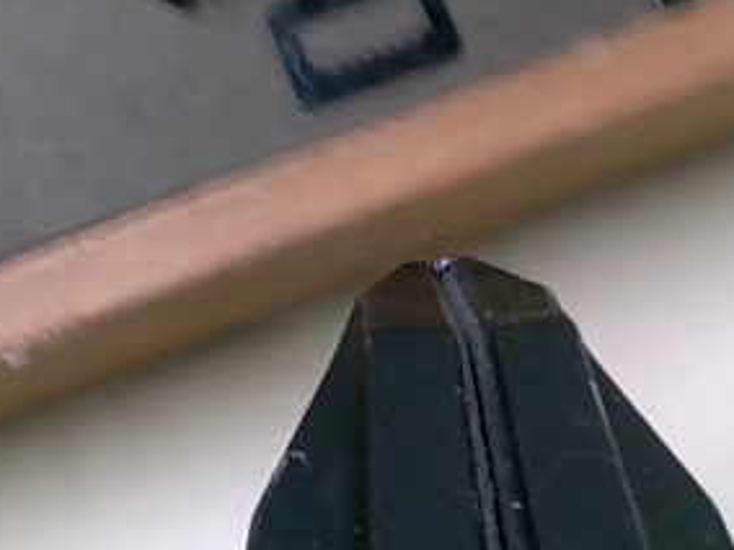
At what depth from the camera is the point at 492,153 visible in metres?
0.12

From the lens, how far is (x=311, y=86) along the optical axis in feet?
0.40

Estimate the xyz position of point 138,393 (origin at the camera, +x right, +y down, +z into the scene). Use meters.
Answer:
(-0.029, 0.015, 0.129)

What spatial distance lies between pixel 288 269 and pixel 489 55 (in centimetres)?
3.5

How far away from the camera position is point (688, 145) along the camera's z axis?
134 mm

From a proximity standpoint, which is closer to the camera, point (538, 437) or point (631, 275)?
point (538, 437)

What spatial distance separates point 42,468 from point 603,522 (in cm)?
8.5

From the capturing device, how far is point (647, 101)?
0.387 feet

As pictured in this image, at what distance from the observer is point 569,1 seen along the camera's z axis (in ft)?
0.41

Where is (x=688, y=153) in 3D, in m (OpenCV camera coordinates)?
(0.043, -0.016, 0.137)

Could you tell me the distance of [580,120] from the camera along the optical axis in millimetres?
117

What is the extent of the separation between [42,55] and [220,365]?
0.04 m

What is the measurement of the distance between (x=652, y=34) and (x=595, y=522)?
2.95 inches

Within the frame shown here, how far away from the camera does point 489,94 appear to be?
119mm

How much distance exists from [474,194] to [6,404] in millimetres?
61

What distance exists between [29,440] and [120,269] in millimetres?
31

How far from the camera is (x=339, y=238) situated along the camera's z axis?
0.381 ft

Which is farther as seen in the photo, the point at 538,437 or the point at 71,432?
the point at 71,432

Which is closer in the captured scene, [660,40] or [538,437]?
[538,437]

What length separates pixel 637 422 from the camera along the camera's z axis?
7.1 centimetres

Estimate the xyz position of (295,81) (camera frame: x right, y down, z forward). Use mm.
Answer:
(-9, -23, 121)
